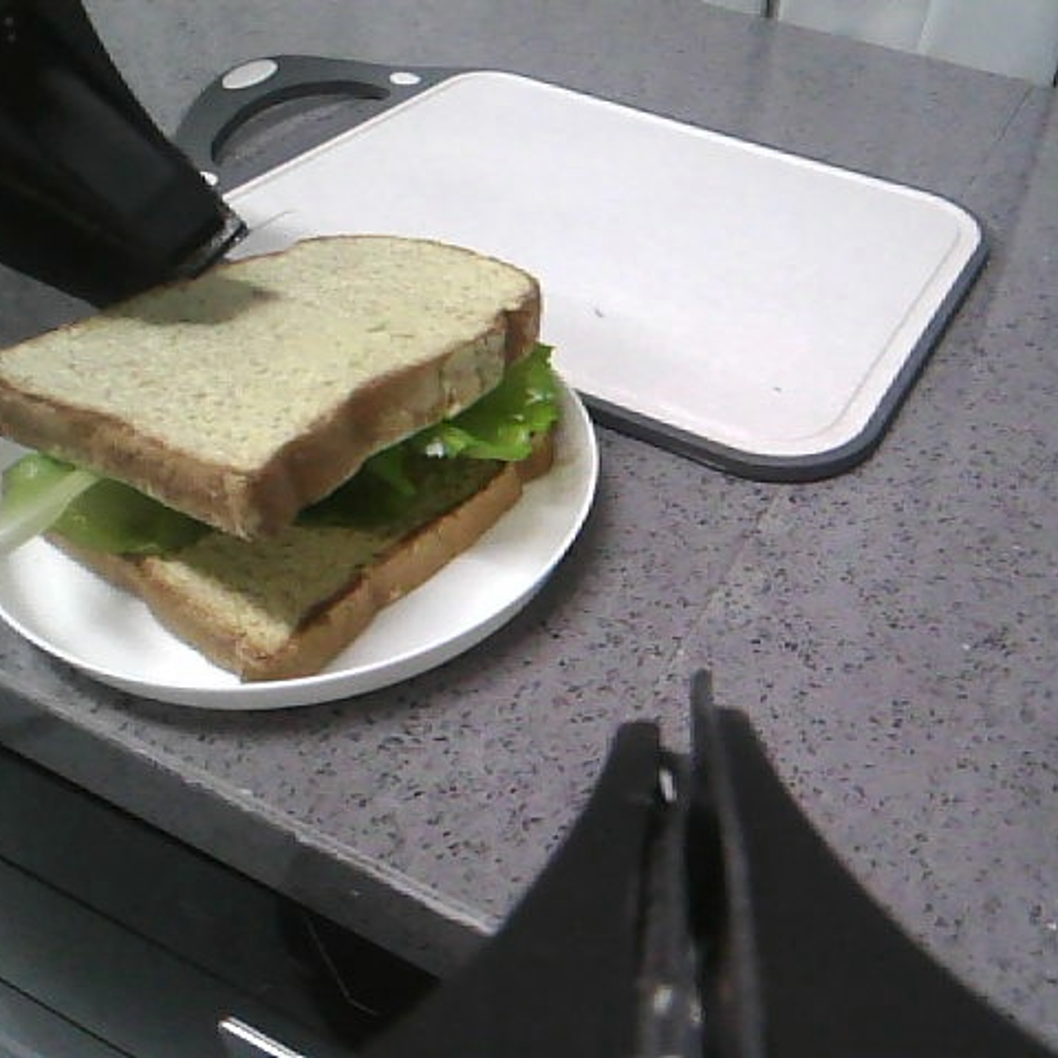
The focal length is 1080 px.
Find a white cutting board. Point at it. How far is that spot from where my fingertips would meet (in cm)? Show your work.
Where the fingertips would meet: at (693, 801), depth ≈ 11.7 cm
White cutting board: at (748, 298), depth ≈ 45.5 cm
Ahead = object depth - fingertip depth = 45.5 - 11.7 = 33.8 cm
Right of the fingertips ≈ 3.2 cm
Down from the fingertips ≈ -11.8 cm
Straight-line distance = √(ahead² + right² + down²) = √(33.8² + 3.2² + (-11.8)²) = 35.9 cm
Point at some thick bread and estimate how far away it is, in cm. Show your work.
Pixel: (234, 391)
Edges: (78, 463), (536, 288)
Span in the image = √((536 - 78)² + (463 - 288)²) = 490 px
True span ≈ 13.3 cm
Distance = focal length × true span / span in the image = 1080 × 13.3 / 490 = 29.3 cm
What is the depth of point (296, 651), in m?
0.28
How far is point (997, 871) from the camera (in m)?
0.28
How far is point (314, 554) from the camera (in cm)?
30.4
